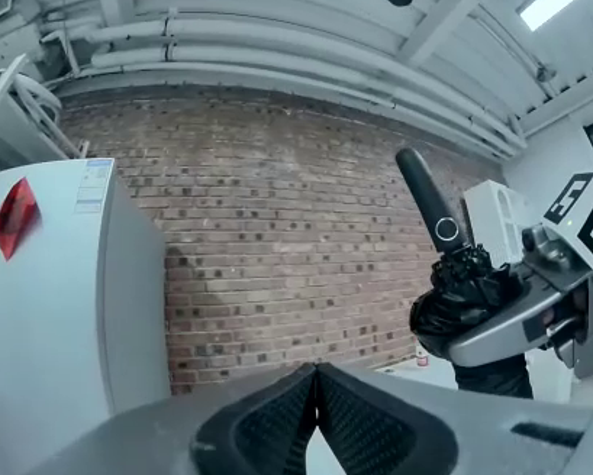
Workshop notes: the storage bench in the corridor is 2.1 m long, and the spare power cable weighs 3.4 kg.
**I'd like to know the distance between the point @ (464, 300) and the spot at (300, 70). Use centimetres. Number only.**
152.6

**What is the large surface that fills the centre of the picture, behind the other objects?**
It is a brick wall.

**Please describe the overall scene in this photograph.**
The photograph shows an indoor space with a brick wall, beneath a white ceiling lined with pipes and beams. A tall white appliance resembling a refrigerator stands on the left, and a mechanical arm with black and grey parts extends in from the right. Dark gripper fingers are visible at the bottom of the frame.

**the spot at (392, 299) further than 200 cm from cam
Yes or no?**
no

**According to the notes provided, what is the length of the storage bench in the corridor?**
The storage bench in the corridor is 2.1 m long.

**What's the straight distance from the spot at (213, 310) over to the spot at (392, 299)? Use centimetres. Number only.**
100.3

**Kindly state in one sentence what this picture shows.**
The picture shows a wide-angle, gripper-mounted view of a room with a brick wall, a white cabinet-like appliance and a robotic arm.

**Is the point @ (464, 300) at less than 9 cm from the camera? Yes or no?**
no

